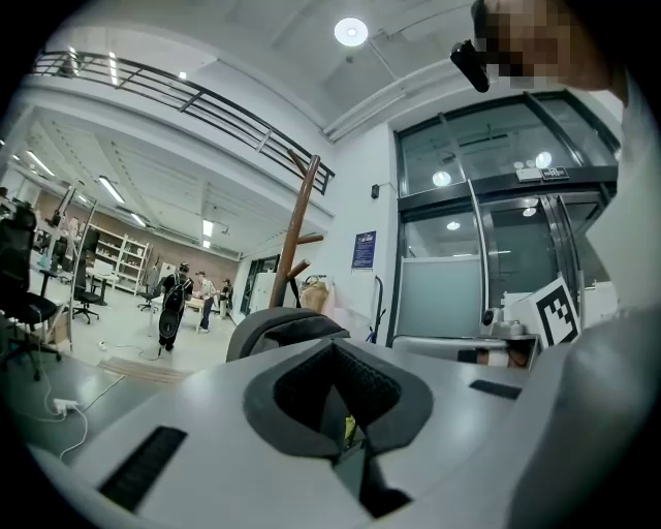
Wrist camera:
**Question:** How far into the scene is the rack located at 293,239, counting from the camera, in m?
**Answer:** 0.40 metres

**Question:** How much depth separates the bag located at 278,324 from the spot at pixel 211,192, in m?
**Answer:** 1.99 metres

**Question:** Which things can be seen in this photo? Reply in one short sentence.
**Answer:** There are people, office chairs, shelves, a wooden coat stand, a wall poster, glass doors, a railing and ceiling lights.

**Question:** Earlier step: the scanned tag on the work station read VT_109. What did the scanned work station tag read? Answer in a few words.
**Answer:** VT_109

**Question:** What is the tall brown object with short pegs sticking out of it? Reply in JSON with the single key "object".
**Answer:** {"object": "coat stand"}

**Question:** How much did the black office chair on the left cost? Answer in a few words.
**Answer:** Can't tell from the photo.

